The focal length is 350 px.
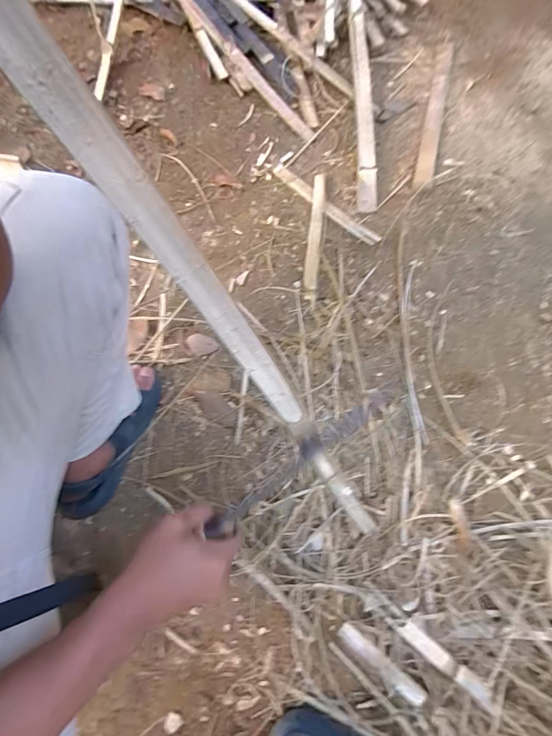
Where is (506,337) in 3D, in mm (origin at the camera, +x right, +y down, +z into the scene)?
(461, -62, 693)

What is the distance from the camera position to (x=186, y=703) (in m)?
0.534

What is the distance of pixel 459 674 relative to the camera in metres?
0.497

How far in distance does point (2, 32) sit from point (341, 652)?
0.726 meters

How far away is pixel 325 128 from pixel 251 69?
11.18 inches

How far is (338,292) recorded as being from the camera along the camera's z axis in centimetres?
73.0

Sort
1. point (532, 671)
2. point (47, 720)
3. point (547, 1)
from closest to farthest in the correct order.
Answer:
point (47, 720)
point (532, 671)
point (547, 1)

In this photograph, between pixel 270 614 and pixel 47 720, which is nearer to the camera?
pixel 47 720

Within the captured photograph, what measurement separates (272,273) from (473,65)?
823 mm

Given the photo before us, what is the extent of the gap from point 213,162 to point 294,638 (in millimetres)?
1009

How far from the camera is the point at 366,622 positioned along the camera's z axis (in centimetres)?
53.7

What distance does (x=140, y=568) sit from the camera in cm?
30.7

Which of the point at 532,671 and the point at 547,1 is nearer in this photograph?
the point at 532,671

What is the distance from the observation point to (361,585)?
0.547 metres

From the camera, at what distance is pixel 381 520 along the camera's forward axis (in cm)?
57.5

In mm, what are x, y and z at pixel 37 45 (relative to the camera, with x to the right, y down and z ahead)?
(-87, -118, 127)

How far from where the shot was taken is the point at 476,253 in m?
0.757

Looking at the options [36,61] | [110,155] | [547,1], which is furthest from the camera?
[547,1]

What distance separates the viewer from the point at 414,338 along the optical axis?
27.43 inches

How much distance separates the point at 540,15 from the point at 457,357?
43.72 inches

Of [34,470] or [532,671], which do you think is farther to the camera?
[532,671]

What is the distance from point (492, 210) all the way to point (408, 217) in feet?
0.635

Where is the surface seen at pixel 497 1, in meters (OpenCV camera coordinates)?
(0.662, -1.099, 1.039)
